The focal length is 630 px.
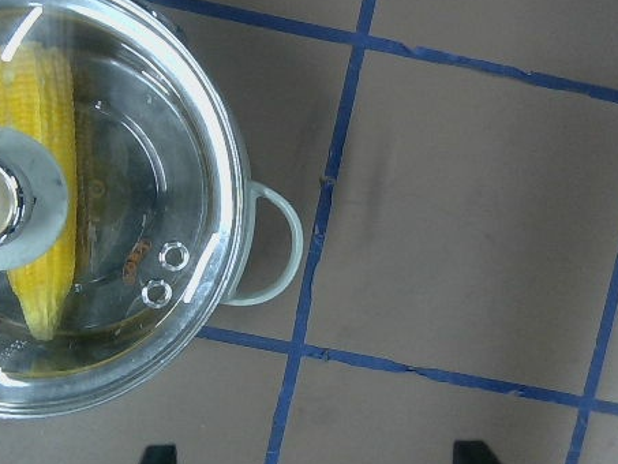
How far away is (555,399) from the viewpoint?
509 mm

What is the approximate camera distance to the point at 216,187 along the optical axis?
348 mm

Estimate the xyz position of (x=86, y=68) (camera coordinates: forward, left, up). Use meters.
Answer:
(0.401, 0.144, 0.105)

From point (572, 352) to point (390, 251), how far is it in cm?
16.6

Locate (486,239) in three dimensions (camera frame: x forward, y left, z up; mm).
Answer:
(492, -135, -6)

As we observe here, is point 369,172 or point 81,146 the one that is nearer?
point 81,146

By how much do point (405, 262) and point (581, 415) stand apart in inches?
7.45

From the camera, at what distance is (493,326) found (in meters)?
0.50

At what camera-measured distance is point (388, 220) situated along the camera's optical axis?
1.586ft

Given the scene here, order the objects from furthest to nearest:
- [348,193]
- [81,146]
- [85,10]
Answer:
[348,193], [81,146], [85,10]

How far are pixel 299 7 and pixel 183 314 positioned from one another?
0.25 metres

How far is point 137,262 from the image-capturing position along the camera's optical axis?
424mm

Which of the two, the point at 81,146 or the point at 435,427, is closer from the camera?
the point at 81,146

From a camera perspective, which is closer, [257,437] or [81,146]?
[81,146]

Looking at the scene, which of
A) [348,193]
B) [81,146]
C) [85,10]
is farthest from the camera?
[348,193]

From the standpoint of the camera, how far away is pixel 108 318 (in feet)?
1.35

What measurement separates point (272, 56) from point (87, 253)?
0.19 metres

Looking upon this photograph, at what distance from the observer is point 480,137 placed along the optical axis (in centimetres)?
48.5

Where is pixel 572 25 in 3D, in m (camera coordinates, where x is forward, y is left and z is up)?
(0.484, -0.196, 0.154)

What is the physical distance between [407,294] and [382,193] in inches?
3.15

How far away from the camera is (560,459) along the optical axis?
513 millimetres

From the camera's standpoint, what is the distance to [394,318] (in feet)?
1.61

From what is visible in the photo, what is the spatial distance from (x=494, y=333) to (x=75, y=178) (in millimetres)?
331
